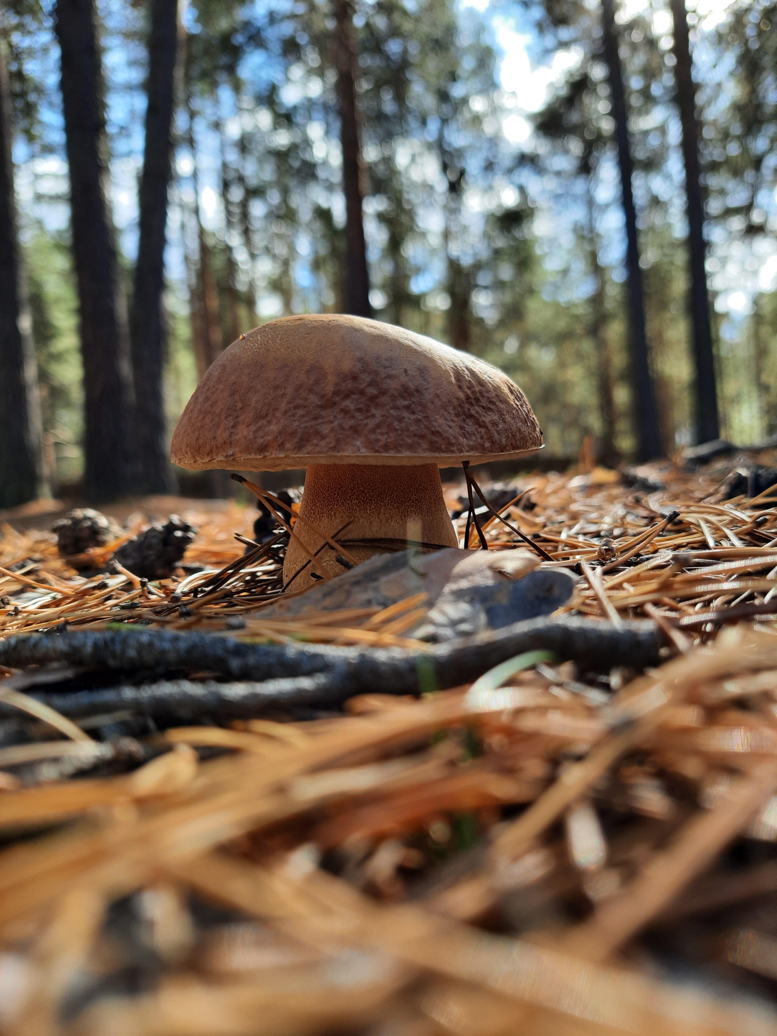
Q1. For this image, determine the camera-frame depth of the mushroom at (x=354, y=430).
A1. Maybe 21.4 cm.

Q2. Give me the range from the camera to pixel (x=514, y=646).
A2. Around 18.6 cm.

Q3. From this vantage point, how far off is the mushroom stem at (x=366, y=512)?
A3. Looks like 23.6 cm.

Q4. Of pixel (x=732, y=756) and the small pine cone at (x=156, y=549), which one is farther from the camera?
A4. The small pine cone at (x=156, y=549).

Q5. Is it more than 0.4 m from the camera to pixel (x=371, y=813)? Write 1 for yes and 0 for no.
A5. 0

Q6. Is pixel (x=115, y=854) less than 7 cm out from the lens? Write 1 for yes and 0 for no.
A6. 0

